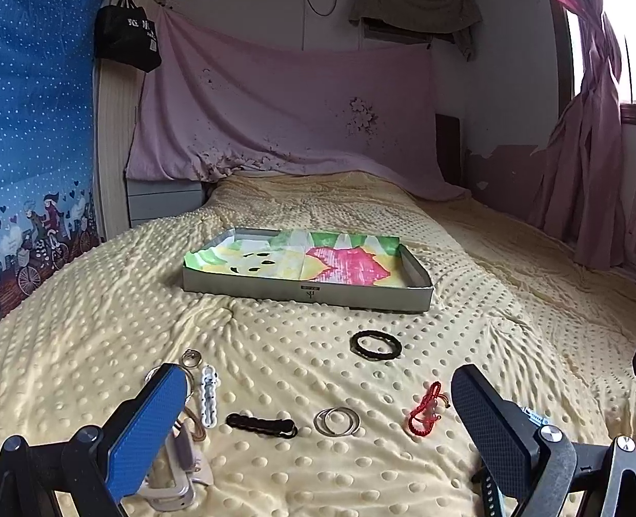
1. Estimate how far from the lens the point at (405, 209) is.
108.0 centimetres
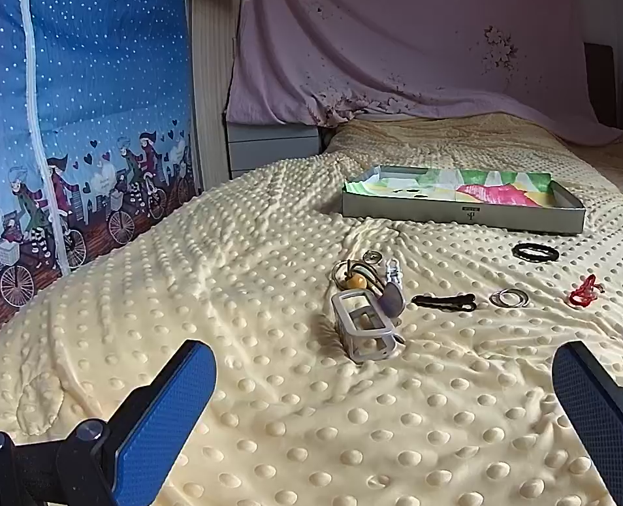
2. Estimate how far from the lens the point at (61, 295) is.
32.8 centimetres
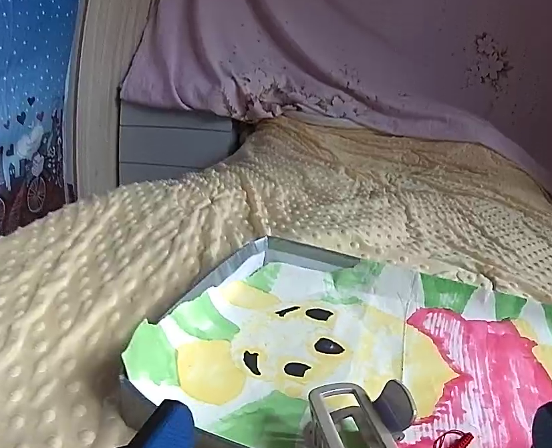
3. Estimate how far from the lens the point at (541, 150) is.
134.6 centimetres
